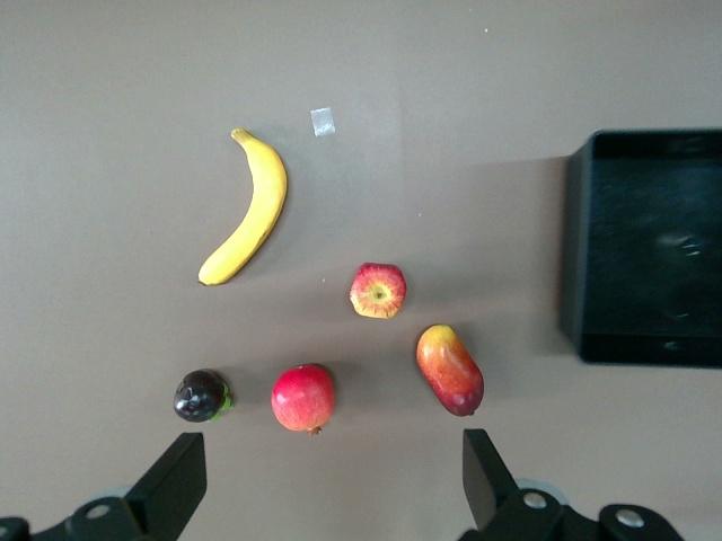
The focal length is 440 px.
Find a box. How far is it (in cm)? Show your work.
Location: (649, 249)
Edge pixels: (640, 131), (640, 364)
Size in the image = 364 - 131 = 233 px
Actual size ≈ 27.8 cm
Distance from the camera = focal length * actual size / size in the image = 440 * 27.8 / 233 = 52.5 cm
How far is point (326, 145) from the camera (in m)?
0.520
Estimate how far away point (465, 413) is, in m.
0.539
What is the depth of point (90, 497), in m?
0.607
